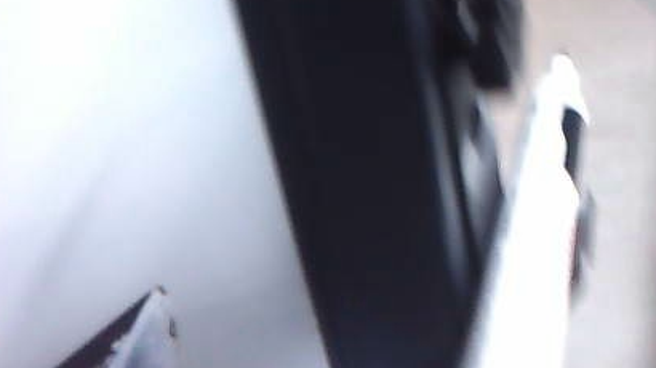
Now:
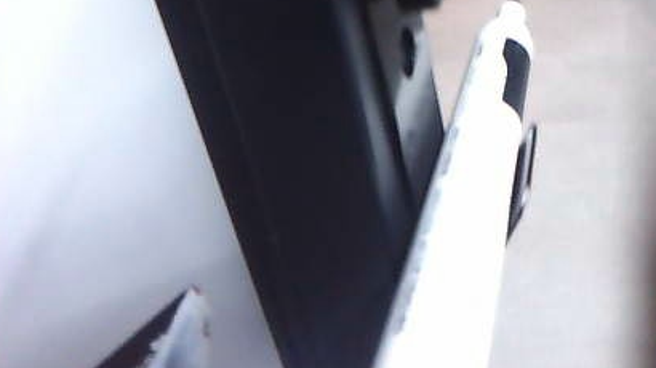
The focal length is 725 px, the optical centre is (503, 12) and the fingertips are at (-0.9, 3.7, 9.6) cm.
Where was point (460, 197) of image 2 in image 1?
[521, 273]
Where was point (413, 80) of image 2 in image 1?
[477, 149]
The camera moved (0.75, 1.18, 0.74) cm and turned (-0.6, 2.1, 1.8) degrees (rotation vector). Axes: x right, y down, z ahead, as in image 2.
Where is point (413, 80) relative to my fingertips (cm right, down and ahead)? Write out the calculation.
Same point in image 1: (477, 149)
Lens distortion: small
With the camera's turn undone = (477, 149) rotated by (0.6, -2.1, -1.8) degrees = (455, 143)
Disparity in y = 143 - 80 = 63 px
Pixels from centre = 143 - 12 = 131 px
Depth = (focal length × move down - pixels from centre × move ahead) / disparity = (725 × 1.18 - 131 × 0.74) / 63 = (855.5 - 96.94) / 63 = 758.56 / 63 = 12.0 cm
Right of the camera = (x - centre x) × depth / focal length = (413 - 503) × 12.0 / 725 = -1.5 cm
Down from the camera = (y - centre y) × depth / focal length = (80 - 12) × 12.0 / 725 = 1.1 cm
From the fingertips = (right, down, depth) - fingertips = (-1.5, 1.1, 12.0) - (-0.9, 3.7, 9.6) = (-0.6, -2.6, 2.4) cm
Between the fingers? no
